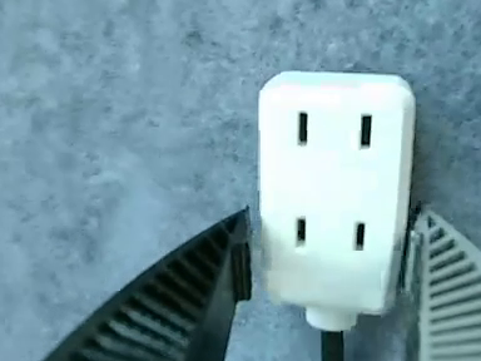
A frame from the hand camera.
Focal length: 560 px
- Could you tell me whether the plug @ (x=335, y=130) would fit into a gap 50 millimeters wide? Format: JSON
- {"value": true}
- Range to the plug @ (x=335, y=130) (mm)? Roughly is fine. Format: JSON
- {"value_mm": 109}
- Report the longest visible dimension of the plug @ (x=335, y=130). Give it in mm. Roughly is fine. Format: JSON
- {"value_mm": 56}
